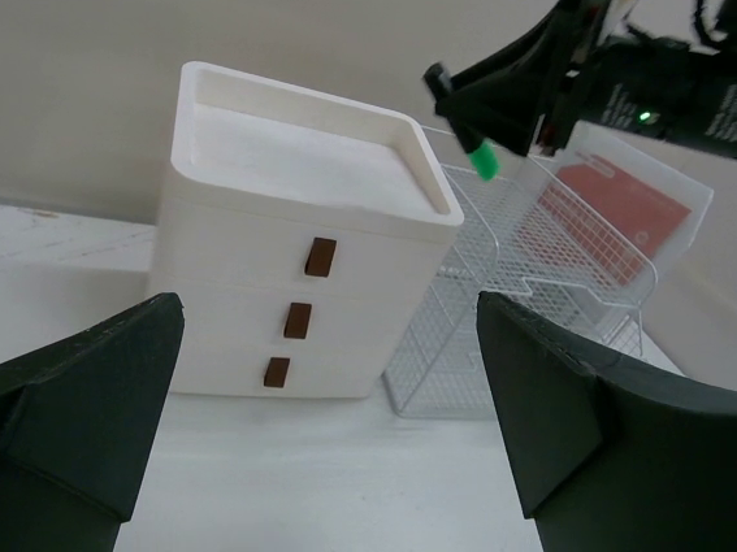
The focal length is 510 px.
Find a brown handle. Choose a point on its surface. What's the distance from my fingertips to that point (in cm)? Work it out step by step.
Where the fingertips would meet: pixel (325, 303), depth ≈ 14.9 cm
Brown handle: pixel (320, 260), depth ≈ 44.2 cm
Ahead = object depth - fingertip depth = 44.2 - 14.9 = 29.3 cm
Right of the fingertips ≈ -1.6 cm
Down from the fingertips ≈ -0.5 cm
Total distance = √(ahead² + right² + down²) = √(29.3² + (-1.6)² + (-0.5)²) = 29.3 cm
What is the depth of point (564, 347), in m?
0.096
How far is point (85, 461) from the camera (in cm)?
9.5
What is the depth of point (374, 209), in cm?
43.4
